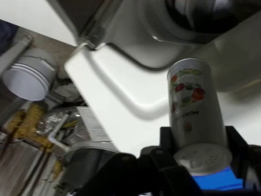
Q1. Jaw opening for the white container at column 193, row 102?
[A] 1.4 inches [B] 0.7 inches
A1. A

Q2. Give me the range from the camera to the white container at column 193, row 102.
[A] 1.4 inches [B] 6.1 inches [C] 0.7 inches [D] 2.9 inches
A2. B

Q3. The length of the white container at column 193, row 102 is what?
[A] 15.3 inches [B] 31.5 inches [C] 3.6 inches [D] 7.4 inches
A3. C

